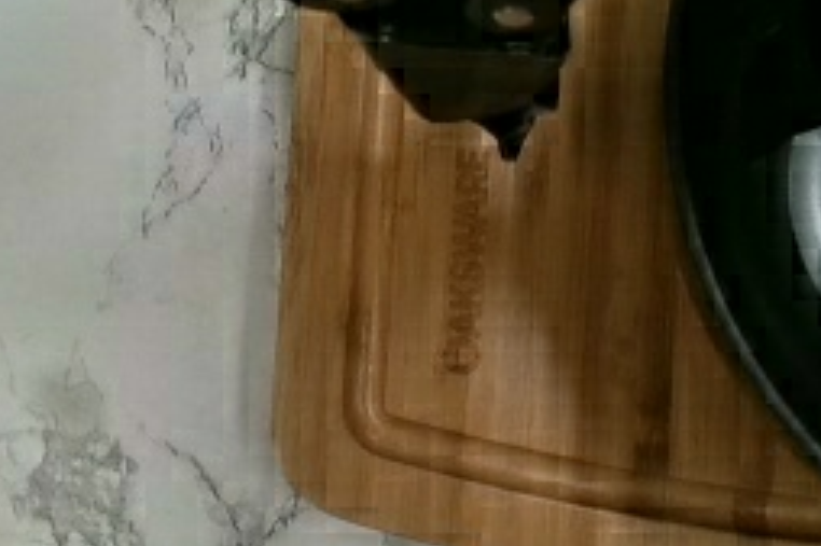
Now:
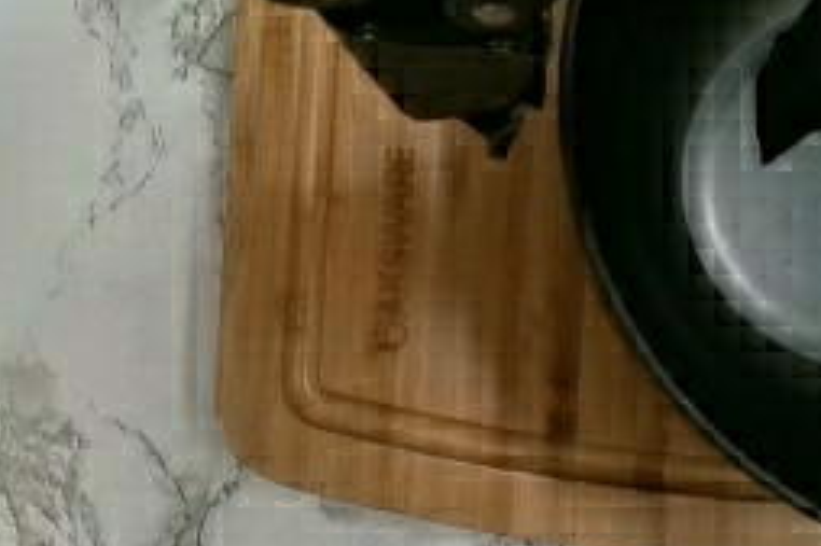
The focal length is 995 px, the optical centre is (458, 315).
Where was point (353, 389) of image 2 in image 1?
[421, 414]
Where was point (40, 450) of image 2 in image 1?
[86, 474]
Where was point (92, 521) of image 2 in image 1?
out of view
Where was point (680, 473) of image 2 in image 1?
[785, 514]
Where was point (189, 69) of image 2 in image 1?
[247, 67]
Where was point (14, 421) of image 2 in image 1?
[59, 443]
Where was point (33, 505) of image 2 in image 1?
[78, 533]
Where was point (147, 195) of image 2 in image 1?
[201, 202]
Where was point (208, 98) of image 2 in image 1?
[267, 98]
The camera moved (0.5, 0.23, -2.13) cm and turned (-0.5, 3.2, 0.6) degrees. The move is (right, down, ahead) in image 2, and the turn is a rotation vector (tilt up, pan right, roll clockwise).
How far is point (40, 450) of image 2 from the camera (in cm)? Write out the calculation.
In image 1: (86, 474)
Lens distortion: small
With the camera's turn undone = (86, 474) rotated by (0.5, -3.2, -0.6) degrees = (24, 473)
Disparity in y = 473 - 450 = 23 px
Pixels from centre = 473 - 315 = 158 px
Depth = (focal length * move down - pixels from centre * move ahead) / disparity = (995 * 0.23 - 158 * (-2.13)) / 23 = (228.85 - (-336.54)) / 23 = 565.39 / 23 = 24.6 cm
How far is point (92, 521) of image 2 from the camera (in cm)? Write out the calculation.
In image 1: out of view, so can't triangulate
Depth: about 25.0 cm
